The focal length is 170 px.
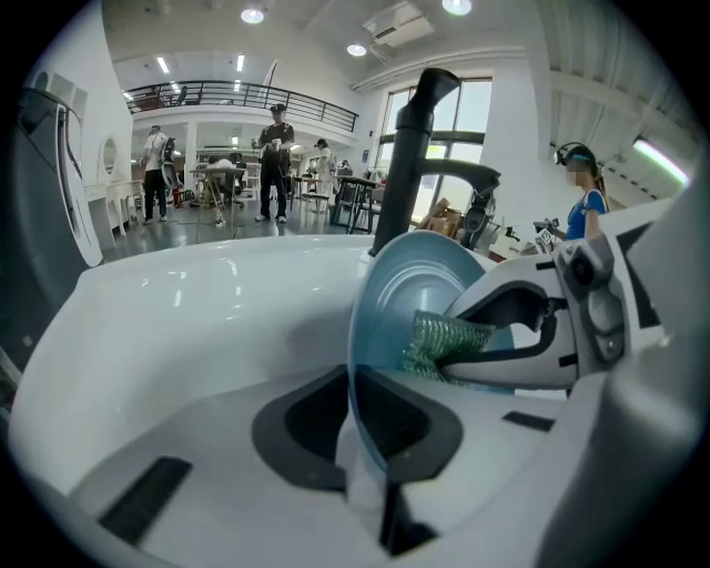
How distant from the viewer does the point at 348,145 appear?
4.56 m

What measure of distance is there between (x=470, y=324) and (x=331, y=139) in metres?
6.01

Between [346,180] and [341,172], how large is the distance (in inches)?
5.18

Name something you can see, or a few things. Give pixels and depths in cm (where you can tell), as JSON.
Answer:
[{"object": "plate", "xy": [417, 282]}, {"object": "scrubber", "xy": [440, 342], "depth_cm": 11.1}]

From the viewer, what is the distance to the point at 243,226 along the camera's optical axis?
177.2 cm

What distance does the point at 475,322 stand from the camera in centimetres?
12.3

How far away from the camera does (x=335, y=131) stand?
13.099ft

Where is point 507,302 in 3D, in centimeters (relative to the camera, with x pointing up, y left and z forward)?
(-1.4, -13.0, 11.1)

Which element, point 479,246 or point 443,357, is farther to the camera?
point 479,246

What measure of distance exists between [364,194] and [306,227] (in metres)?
0.87

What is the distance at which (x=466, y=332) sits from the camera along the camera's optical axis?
0.373 feet

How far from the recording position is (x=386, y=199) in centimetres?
17.8

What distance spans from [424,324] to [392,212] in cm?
13.1

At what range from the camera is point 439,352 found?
0.11 m

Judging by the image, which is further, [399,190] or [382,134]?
[382,134]

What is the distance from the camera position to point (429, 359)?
11.4 centimetres

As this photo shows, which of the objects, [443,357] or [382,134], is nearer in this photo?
[443,357]

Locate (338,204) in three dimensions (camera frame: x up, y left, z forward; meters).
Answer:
(1.170, 0.196, 2.281)
